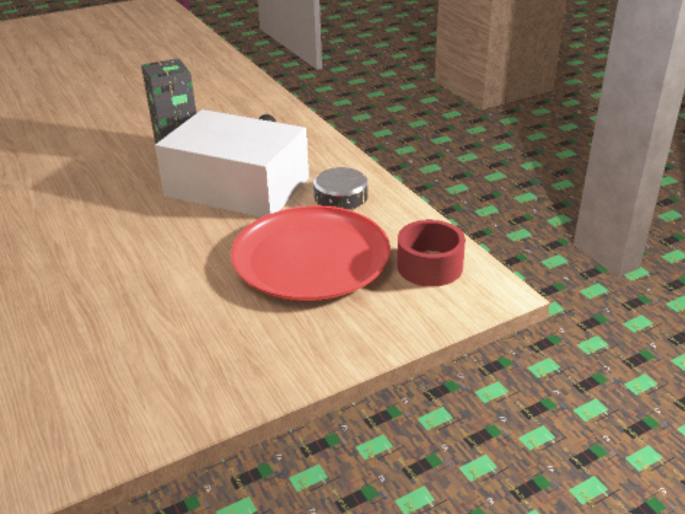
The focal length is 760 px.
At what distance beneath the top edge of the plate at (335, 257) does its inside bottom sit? 1.7 cm
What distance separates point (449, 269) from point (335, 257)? 16.4 cm
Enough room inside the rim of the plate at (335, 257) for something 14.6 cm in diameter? yes
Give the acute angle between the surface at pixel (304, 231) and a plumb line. 89 degrees
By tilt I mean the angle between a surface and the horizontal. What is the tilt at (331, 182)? 1 degree
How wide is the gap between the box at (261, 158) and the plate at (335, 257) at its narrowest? 1.3 cm
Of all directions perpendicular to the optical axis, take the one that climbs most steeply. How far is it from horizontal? 54 degrees
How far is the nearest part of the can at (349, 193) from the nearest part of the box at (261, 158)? 3.3 cm
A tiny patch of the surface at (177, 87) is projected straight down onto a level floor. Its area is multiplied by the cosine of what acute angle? 90 degrees
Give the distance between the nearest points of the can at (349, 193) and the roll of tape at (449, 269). 13.4 cm
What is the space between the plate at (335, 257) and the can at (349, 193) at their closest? 1.6 cm
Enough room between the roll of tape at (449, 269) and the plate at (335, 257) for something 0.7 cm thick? yes
